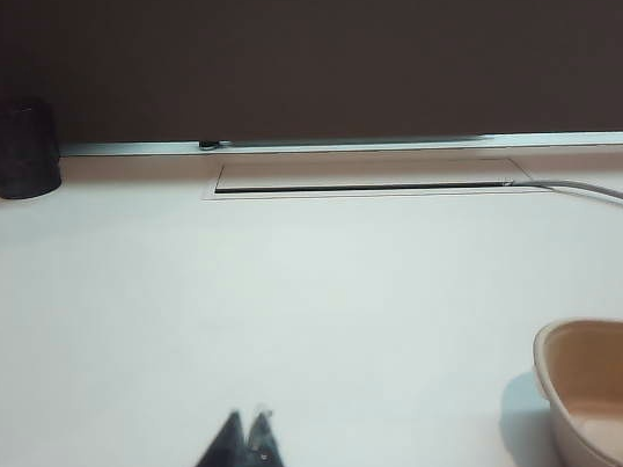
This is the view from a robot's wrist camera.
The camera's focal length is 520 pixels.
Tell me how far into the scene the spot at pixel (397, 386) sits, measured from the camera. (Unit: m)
Around 0.333 meters
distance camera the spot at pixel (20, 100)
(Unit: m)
Around 0.589 meters
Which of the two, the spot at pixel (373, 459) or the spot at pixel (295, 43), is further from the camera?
The spot at pixel (295, 43)
